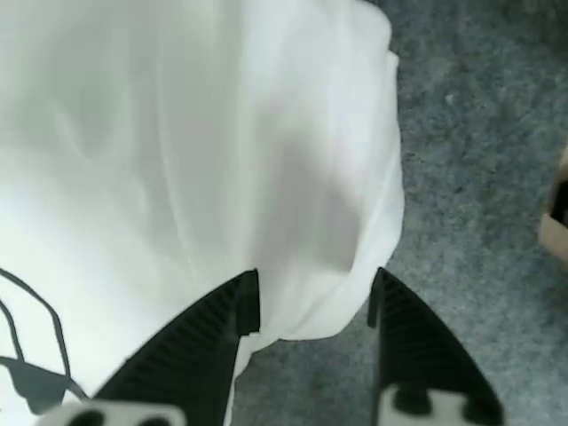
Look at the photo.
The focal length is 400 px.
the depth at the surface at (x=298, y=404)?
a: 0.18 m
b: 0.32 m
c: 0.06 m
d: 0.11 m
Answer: a
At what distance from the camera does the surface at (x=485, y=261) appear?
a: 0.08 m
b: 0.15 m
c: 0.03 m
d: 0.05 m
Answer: b
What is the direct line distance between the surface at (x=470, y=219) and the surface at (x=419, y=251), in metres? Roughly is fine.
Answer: 0.02 m
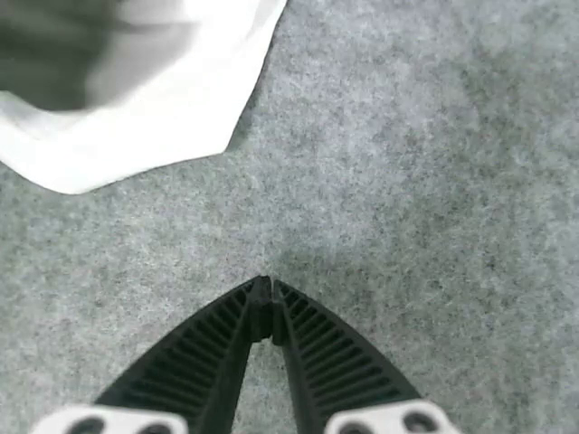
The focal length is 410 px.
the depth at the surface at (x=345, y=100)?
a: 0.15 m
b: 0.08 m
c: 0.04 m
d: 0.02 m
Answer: a
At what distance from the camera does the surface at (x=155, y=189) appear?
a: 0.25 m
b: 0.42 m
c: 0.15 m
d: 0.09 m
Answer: c
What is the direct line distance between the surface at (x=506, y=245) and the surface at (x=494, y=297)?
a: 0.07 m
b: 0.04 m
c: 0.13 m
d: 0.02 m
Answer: d
